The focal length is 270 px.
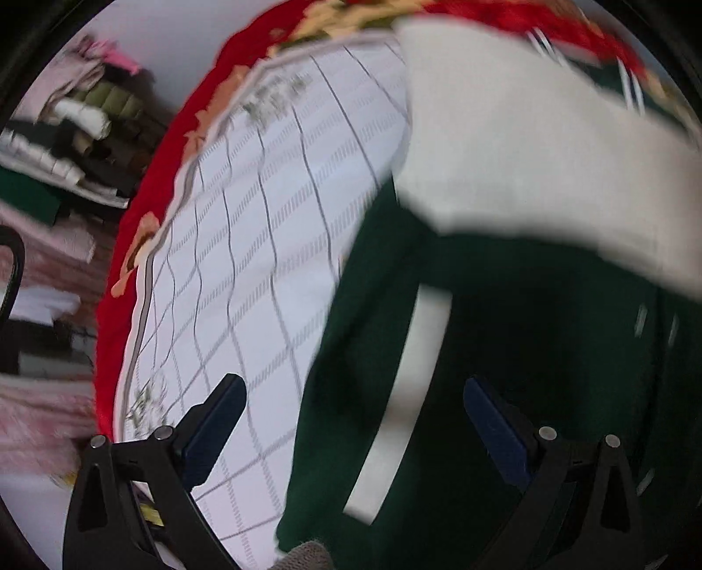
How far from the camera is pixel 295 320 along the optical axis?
0.188 metres

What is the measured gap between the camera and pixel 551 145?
0.140 meters

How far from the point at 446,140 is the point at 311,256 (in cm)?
14.0

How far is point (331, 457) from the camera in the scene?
142 mm

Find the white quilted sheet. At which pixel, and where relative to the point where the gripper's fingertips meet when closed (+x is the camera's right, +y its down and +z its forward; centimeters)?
(272, 219), offset (-7.1, -10.2, 8.8)

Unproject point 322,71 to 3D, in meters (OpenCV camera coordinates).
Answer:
(-0.044, -0.310, 0.267)

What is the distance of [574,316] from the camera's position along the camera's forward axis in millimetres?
110

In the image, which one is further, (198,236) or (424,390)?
(198,236)

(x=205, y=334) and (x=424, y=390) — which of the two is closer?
(x=424, y=390)

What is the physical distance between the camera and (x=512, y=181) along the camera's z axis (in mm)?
154

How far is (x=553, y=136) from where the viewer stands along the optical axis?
13.8 centimetres

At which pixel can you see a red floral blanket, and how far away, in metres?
[145, 211], 0.341 metres

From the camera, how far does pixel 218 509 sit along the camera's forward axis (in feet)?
0.551

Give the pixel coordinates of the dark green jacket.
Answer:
(505, 351)

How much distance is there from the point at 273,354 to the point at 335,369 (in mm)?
57

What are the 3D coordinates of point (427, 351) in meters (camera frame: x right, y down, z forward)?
(0.040, 0.030, 0.141)

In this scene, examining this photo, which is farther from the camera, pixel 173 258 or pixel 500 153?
pixel 173 258

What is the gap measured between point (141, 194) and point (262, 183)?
343 mm

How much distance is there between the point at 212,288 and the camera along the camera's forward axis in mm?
227

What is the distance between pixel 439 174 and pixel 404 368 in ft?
0.453
